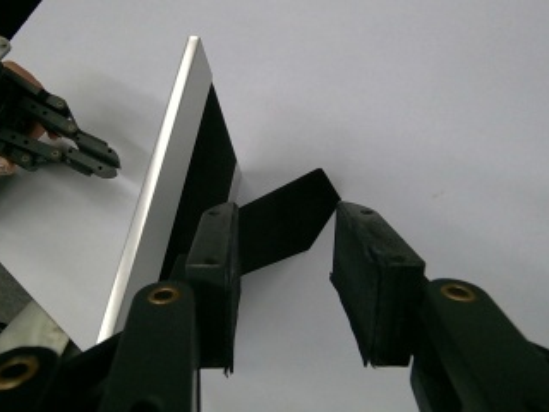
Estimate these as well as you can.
1. At what distance from the camera does the spot at (405, 392) appear? Use cm. Leave out the unit.
23.9
2. Need depth of the spot at (474, 309) from the camera. Use cm. Leave out the unit.
6.5
3. What depth does the camera see the spot at (273, 385) at? Use cm. Leave out the unit.
25.9
4. What's the distance to the spot at (469, 131) from the camera position? Use cm. Leave out the unit.
28.6
5. Quick one: depth of the spot at (362, 203)? Use cm. Leave out the unit.
28.8
